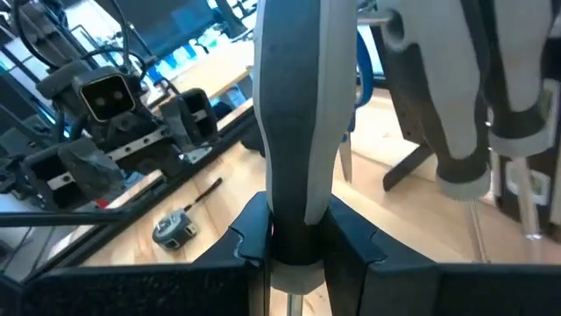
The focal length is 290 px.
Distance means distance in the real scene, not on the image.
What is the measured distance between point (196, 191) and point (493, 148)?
1.569 feet

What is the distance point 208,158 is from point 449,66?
0.55m

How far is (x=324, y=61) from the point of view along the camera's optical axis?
0.07 meters

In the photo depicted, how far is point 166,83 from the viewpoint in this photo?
7.258 feet

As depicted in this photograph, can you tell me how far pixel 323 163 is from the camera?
8.2cm

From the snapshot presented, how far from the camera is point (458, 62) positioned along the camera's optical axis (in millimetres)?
87

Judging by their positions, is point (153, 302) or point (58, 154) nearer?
point (153, 302)

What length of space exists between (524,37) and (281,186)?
9.5 cm

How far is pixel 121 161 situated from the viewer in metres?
0.30

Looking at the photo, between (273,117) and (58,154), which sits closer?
(273,117)

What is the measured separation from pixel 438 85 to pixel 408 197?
0.744 feet

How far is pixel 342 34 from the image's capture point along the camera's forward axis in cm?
7.2

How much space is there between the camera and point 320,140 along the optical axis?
0.258 ft

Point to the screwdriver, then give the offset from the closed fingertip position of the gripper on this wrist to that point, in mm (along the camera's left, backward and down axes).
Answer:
(302, 132), offset (4, 31, -25)

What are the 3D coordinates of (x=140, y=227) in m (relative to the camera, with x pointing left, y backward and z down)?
(0.259, -0.532, 0.135)

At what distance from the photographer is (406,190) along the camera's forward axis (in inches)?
11.85

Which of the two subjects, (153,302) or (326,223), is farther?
(326,223)

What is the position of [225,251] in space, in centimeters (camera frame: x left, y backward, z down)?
(1.2, -6.3, 2.1)
